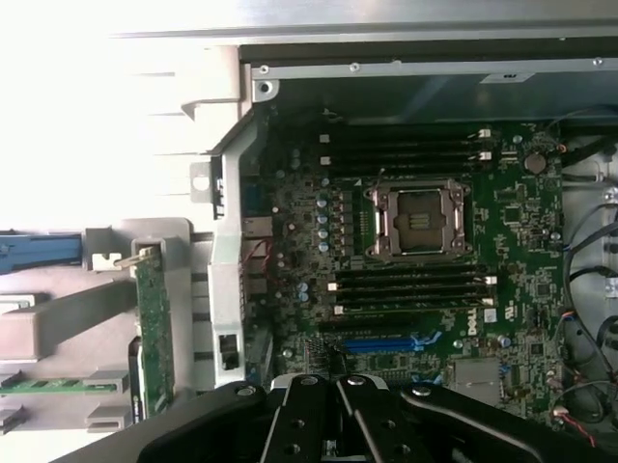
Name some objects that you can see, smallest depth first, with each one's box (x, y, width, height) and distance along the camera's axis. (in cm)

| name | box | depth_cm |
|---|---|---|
| blue plastic part | [0, 234, 82, 40] | 25.7 |
| green circuit board | [135, 247, 39, 171] | 31.8 |
| blue plastic part | [242, 183, 25, 34] | 35.1 |
| green circuit board | [0, 377, 117, 18] | 35.2 |
| blue plastic part | [344, 332, 98, 21] | 35.7 |
| green circuit board | [244, 123, 319, 299] | 36.6 |

